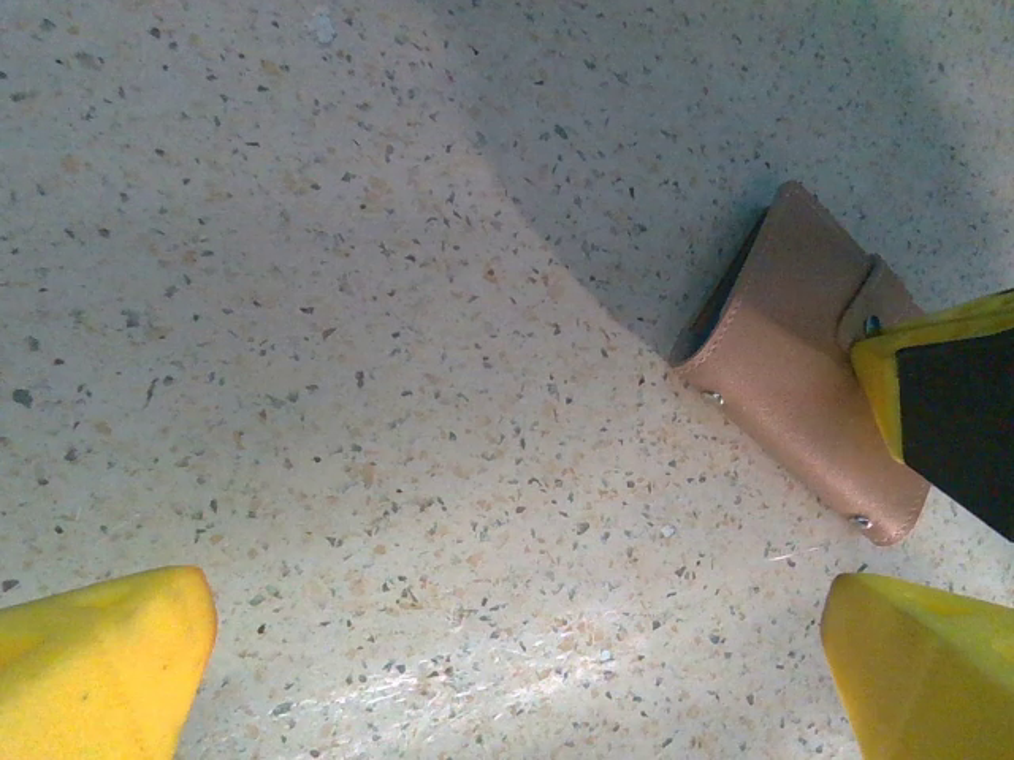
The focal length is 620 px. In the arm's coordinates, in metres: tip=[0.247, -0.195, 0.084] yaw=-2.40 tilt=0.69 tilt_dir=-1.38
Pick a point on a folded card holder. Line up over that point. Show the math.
Folded card holder: pixel (785, 364)
Going straight down, the gripper lands at: (403, 536)
Offset right in the image: about 0.110 m
Offset up in the image: about 0.048 m
Image right, in the arm's axes = (cos(yaw), sin(yaw)) = (cos(-2.40), sin(-2.40)) = (-0.737, -0.675)
Image up, in the arm's axes = (-sin(yaw), cos(yaw)) = (0.675, -0.737)
Move = offset right * image right + offset up * image up = 0.110 * (-0.737, -0.675) + 0.048 * (0.675, -0.737) = (-0.049, -0.110) m
Goal = tip + move = (0.247, -0.195) + (-0.049, -0.110) = (0.198, -0.305) m
Distance to move = sqrt((-0.049)^2 + (-0.110)^2) = 0.120 m
Already lined up (within 0.02 m)? 0.120 >= 0.02, so no
